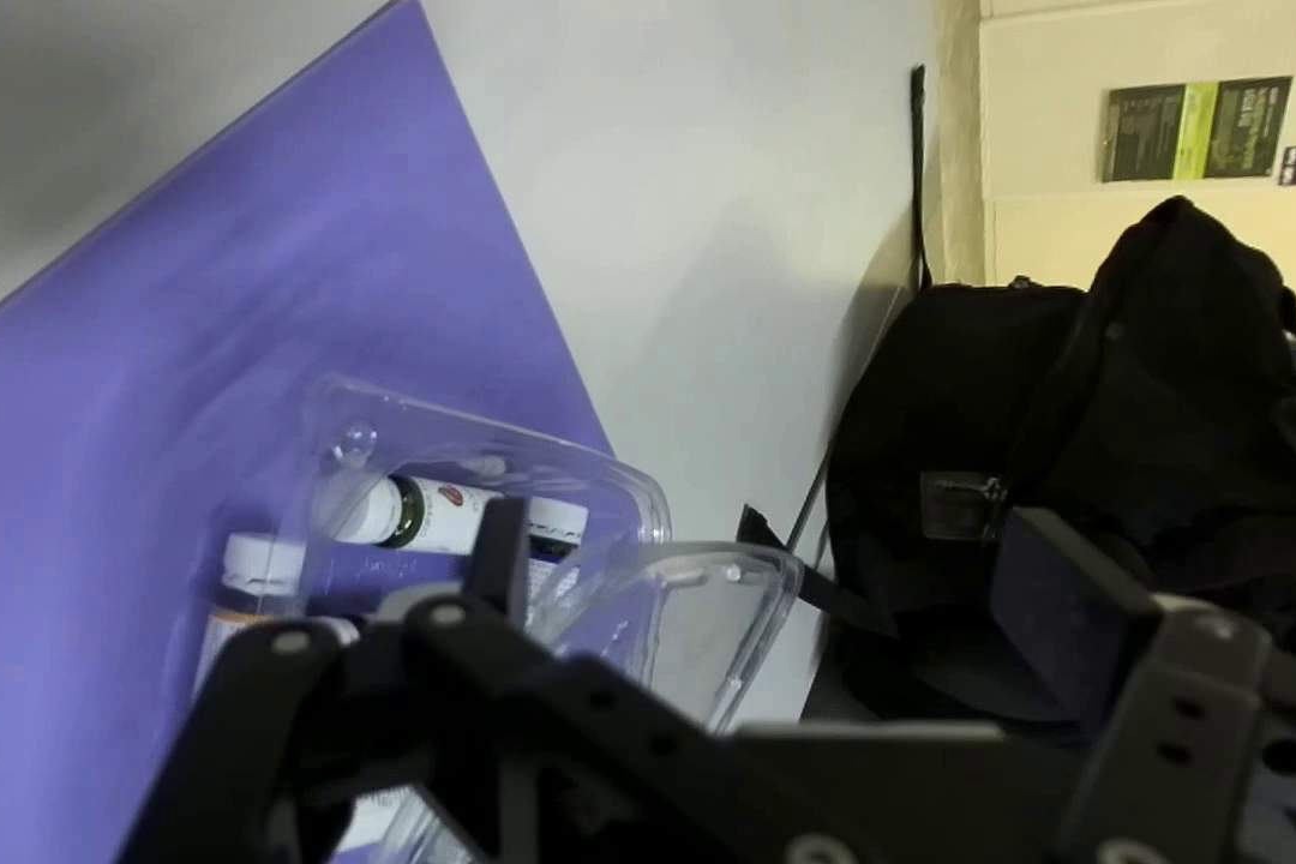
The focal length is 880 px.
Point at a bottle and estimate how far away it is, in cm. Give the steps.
Position in the image: (415, 514)
Opposite edges: (412, 550), (422, 478)
Size in pixels = sqrt((422 - 412)**2 + (550 - 478)**2) = 73 px
Real size ~ 2.3 cm
Depth = focal length * real size / size in pixels = 880 * 2.3 / 73 = 27.7 cm
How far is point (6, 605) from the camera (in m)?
0.203
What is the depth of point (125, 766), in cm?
23.1
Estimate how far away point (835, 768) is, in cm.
9.1
